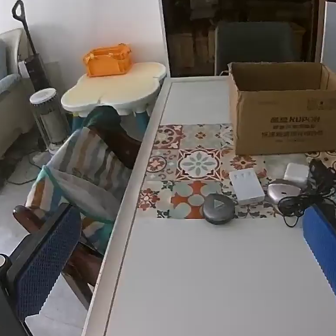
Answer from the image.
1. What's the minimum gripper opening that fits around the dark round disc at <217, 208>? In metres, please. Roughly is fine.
0.05 m
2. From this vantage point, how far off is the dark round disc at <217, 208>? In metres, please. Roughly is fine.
0.41 m
